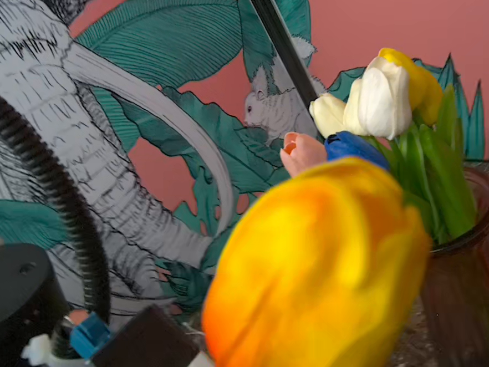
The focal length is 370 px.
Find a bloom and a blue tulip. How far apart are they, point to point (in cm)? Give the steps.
Bloom: pixel (304, 152), depth ≈ 24.9 cm
Blue tulip: pixel (349, 141), depth ≈ 22.4 cm
Difference in the image plane ≈ 2.6 cm
Depth difference = 24.9 - 22.4 = 2.5 cm
Straight-line distance = √(difference in the image plane² + depth difference²) = √(2.6² + 2.5²) = 3.6 cm
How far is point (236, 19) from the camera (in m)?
0.841
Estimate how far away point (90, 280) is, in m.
0.144
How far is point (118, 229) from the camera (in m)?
0.704
